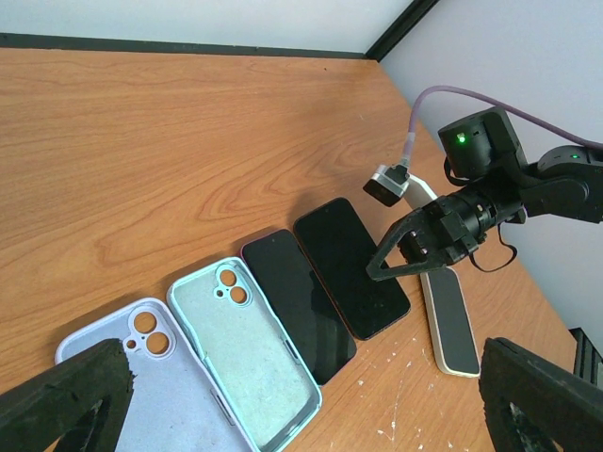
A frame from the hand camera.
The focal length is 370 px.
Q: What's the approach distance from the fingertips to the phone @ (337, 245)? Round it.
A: 30 cm from the fingertips.
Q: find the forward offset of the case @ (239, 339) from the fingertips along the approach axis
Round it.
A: Approximately 16 cm.
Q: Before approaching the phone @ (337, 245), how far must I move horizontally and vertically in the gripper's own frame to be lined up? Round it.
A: Move the gripper 4 cm to the right and 12 cm down.
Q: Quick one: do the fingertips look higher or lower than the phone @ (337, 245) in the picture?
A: The fingertips are lower in the picture.
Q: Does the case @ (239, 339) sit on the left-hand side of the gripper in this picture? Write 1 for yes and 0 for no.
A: 1
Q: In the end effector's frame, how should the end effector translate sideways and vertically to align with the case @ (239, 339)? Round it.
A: The in-plane displacement from the gripper axis to the case @ (239, 339) amounts to 5 cm to the left and 14 cm down.
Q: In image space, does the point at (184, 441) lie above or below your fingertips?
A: In the image, the point at (184, 441) is below the fingertips.
